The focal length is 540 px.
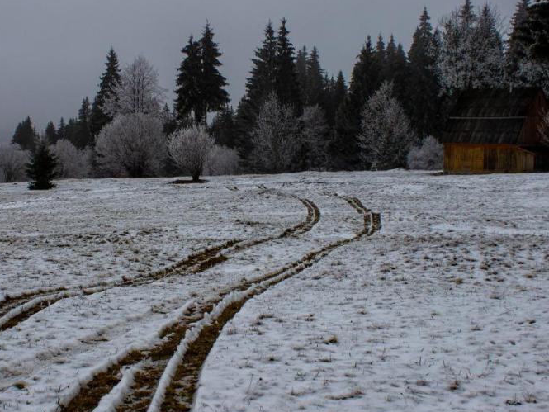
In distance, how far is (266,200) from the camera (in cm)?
3236

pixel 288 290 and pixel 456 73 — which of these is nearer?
pixel 288 290

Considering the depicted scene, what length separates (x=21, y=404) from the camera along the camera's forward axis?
21.6 feet

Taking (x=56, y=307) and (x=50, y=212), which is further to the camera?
(x=50, y=212)

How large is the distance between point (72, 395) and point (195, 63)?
58.1 meters

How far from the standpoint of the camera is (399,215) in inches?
1009

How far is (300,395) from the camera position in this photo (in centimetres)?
722

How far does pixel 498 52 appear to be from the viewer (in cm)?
5972

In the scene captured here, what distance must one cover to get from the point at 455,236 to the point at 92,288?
1284cm

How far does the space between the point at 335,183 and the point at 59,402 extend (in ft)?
115

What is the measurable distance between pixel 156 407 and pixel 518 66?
206 feet

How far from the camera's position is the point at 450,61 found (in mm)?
59812

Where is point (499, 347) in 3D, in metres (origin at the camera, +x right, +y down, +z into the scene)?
(3.47, 2.21, 9.25)

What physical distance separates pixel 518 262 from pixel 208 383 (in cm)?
1125

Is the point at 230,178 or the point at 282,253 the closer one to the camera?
the point at 282,253

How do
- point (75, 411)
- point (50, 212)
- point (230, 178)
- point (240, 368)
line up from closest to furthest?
point (75, 411) < point (240, 368) < point (50, 212) < point (230, 178)

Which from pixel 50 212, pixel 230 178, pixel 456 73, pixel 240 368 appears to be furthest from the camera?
pixel 456 73

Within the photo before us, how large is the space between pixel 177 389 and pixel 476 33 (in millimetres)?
59651

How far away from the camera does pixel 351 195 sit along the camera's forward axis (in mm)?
34059

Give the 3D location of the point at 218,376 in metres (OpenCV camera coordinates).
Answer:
(-0.81, 2.39, 7.64)

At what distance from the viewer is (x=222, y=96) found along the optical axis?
6309cm

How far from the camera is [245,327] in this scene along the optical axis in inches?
395

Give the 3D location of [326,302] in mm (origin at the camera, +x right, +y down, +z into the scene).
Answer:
(1049, 2055, 11955)
